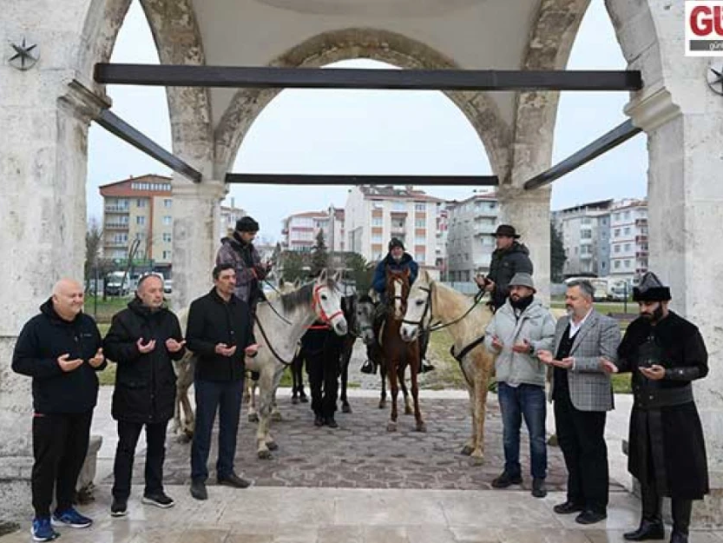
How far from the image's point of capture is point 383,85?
193 inches

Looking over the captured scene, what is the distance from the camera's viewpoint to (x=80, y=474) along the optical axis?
13.9 ft

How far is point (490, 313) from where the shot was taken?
5.94 m

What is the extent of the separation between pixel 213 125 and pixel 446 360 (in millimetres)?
8167

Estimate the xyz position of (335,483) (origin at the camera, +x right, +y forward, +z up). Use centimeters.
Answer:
(-21, 480, -174)

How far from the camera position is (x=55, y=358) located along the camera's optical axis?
3587mm

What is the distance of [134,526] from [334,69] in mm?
3667

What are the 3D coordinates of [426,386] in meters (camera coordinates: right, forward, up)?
(1.12, 10.10, -1.97)

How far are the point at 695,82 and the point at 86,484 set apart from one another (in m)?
5.28

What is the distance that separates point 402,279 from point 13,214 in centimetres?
363

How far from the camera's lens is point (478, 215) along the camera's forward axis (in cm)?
5663

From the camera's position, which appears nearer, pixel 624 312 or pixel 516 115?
pixel 516 115

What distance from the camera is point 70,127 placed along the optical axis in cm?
429

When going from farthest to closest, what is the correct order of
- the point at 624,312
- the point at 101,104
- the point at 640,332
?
the point at 624,312 > the point at 101,104 > the point at 640,332

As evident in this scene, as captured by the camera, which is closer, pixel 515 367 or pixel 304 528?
pixel 304 528

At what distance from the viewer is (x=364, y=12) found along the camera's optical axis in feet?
26.7

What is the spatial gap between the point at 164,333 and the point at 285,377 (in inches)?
282

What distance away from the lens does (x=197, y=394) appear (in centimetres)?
452

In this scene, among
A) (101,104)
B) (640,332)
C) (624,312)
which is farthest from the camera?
(624,312)

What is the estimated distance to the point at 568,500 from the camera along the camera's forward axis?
4.26 meters

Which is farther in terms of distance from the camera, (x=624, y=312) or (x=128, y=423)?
(x=624, y=312)

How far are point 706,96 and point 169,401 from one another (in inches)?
172

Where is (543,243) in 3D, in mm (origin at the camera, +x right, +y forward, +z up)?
(2579, 8363, 393)
